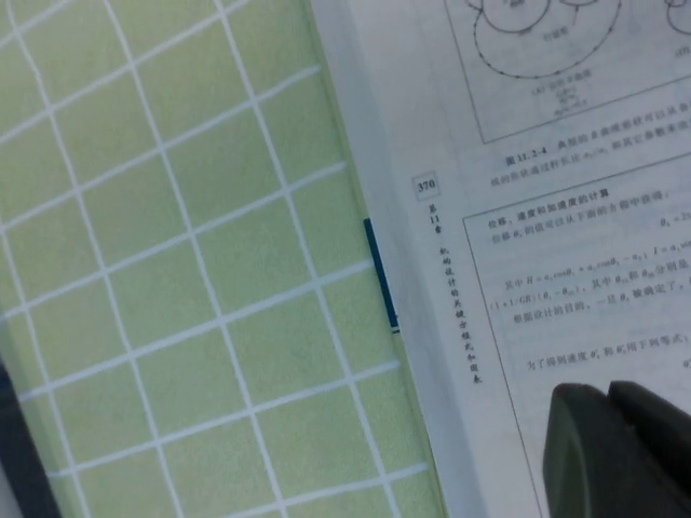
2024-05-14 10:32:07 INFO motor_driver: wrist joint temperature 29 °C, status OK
**So how far is the surface at <228, 465> from the blue strip near <380, 275>?**
approximately 10.5 centimetres

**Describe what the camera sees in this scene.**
An open book with Chinese text, equations and diagrams lies on a green surface with a grid of white lines. A dark gripper tip shows at the lower right, and a dark edge runs along the lower left.

**Camera distance of the blue strip near <380, 275>?**
approximately 25.6 centimetres

**Let me check the distance from the surface at <430, 389> to the surface at <487, 222>.**
approximately 6.8 centimetres

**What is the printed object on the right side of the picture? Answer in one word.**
Book

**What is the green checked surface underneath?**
The green checked surface is under the open book.

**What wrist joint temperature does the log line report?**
29 °C

